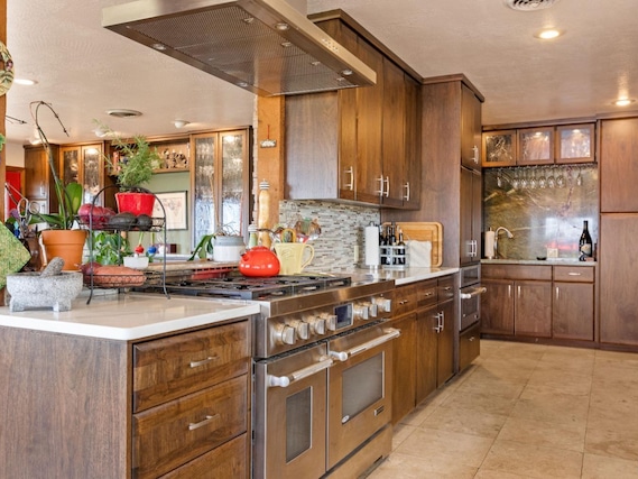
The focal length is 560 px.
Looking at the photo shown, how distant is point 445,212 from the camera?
4411 millimetres

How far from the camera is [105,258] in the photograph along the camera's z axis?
2358 mm

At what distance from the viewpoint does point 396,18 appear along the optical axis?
3.14 meters

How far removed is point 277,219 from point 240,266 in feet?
2.16

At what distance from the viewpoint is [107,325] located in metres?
1.40

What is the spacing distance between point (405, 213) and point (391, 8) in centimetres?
192

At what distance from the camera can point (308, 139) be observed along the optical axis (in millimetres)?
3207

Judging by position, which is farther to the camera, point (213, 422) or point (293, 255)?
point (293, 255)

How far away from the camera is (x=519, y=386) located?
4.20 m

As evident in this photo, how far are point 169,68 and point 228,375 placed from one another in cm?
316

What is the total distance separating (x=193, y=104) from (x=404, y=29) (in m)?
2.73

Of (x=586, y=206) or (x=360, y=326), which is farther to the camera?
(x=586, y=206)

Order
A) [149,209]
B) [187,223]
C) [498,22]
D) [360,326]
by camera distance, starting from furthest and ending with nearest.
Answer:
[187,223], [498,22], [360,326], [149,209]

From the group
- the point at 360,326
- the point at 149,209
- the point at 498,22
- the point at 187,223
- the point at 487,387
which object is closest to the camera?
the point at 149,209

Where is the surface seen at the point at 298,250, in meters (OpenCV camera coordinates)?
(-0.10, 0.06, 2.83)

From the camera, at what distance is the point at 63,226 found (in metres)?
2.01

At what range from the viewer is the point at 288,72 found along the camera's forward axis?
2.54 metres

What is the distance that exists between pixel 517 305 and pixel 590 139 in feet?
6.12

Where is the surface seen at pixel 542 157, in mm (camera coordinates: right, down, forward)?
(2376, -872, 5987)

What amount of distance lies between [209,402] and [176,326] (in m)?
0.29

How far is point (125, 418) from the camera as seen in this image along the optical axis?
1.37 m

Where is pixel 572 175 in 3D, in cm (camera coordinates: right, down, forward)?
(277, -70, 616)

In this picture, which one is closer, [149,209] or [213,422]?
[213,422]
